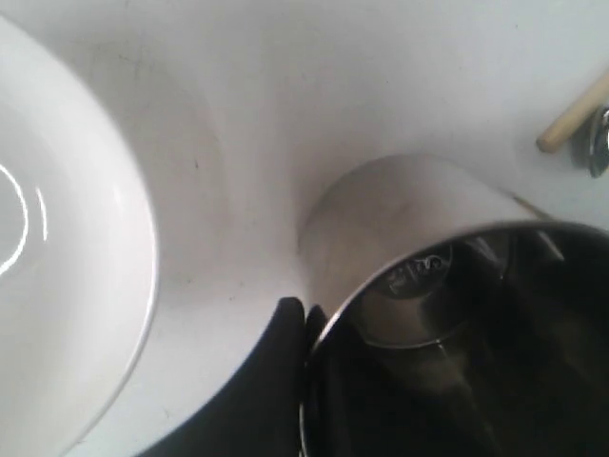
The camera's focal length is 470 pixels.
point (107, 283) vs point (193, 214) nearer - Point (107, 283)
farther from viewpoint point (294, 315) vs point (504, 386) - Point (504, 386)
d(point (414, 44), point (193, 214)) - 0.104 m
measured depth of point (414, 44) - 0.179 m
sensor-to-point (447, 285) distance - 0.170 m
point (411, 302) distance from viewpoint - 0.170 m
point (411, 302) to point (447, 285) dist - 0.014 m
range point (504, 386) to point (294, 315) - 0.083 m
